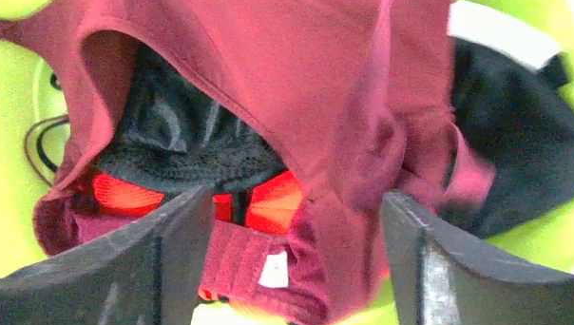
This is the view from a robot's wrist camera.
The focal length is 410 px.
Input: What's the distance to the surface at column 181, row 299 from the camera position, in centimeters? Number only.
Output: 11.8
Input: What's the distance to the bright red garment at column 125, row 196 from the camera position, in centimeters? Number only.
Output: 26.0
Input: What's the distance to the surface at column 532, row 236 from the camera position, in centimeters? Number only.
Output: 21.2
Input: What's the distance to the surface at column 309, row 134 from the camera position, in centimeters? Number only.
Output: 18.4
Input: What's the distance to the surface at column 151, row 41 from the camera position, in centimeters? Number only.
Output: 18.4
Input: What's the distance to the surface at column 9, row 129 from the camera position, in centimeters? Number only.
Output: 28.4
